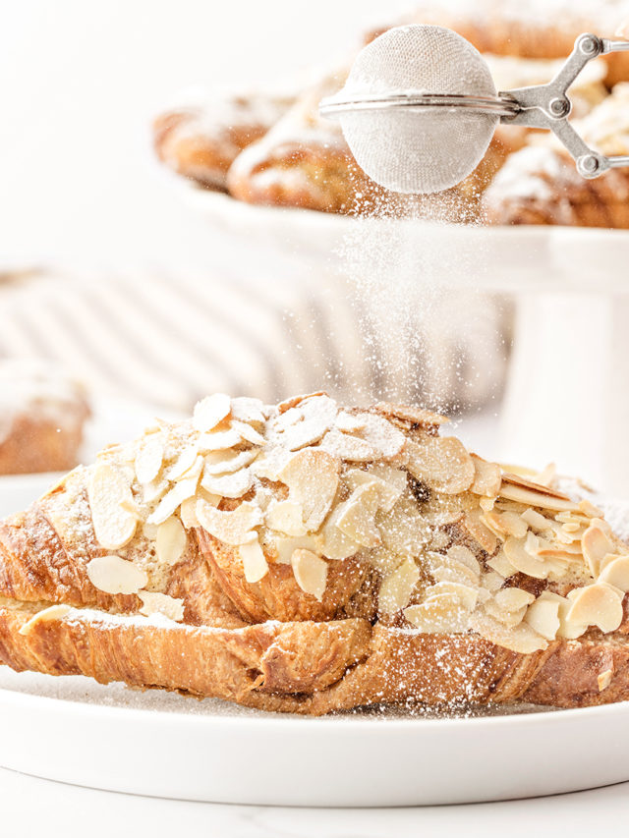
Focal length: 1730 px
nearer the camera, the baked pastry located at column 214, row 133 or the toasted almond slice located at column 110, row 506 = toasted almond slice
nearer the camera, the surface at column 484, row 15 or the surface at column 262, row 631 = surface at column 262, row 631
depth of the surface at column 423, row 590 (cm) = 40.5
